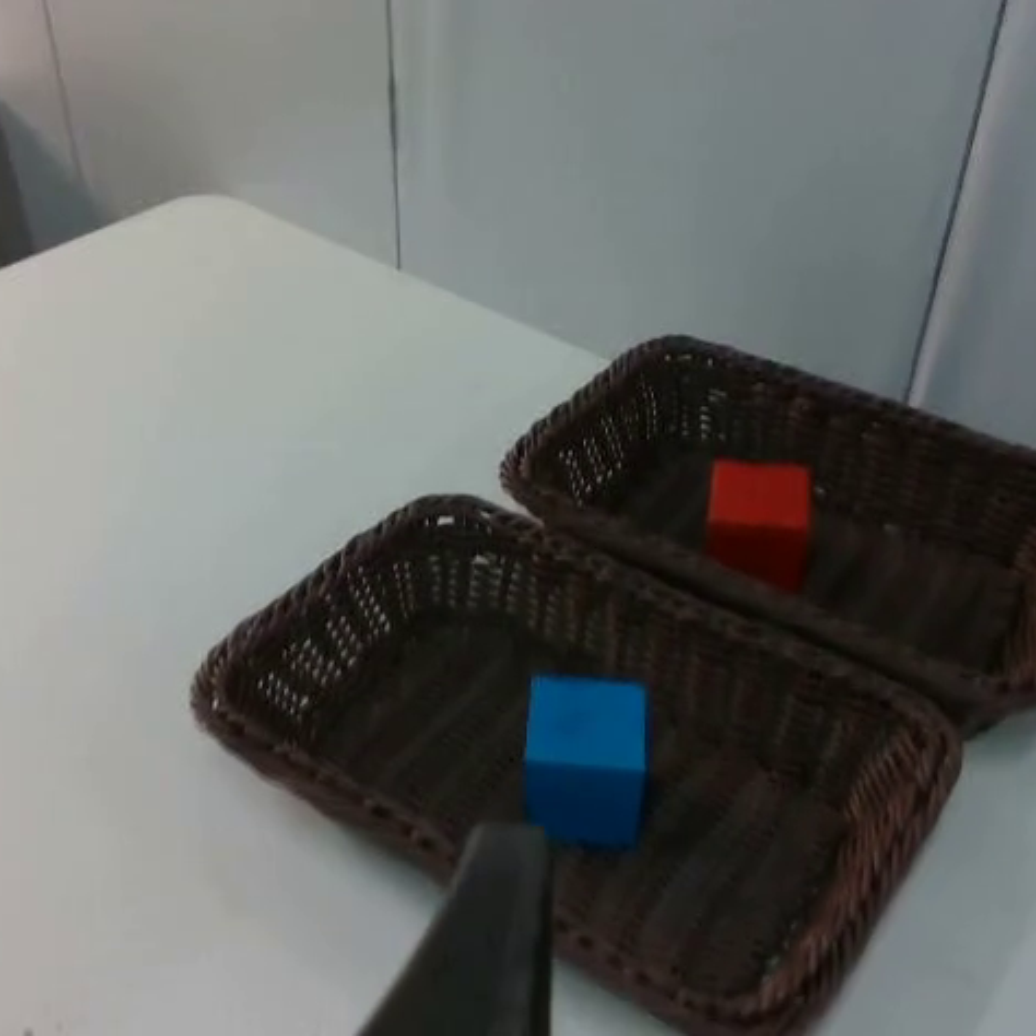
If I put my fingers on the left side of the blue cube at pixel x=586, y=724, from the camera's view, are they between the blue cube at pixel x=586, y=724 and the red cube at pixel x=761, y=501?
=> no
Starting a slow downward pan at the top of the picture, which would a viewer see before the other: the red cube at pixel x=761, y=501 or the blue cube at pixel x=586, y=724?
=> the red cube
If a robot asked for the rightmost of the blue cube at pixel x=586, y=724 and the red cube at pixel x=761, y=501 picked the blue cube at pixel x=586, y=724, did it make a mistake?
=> yes
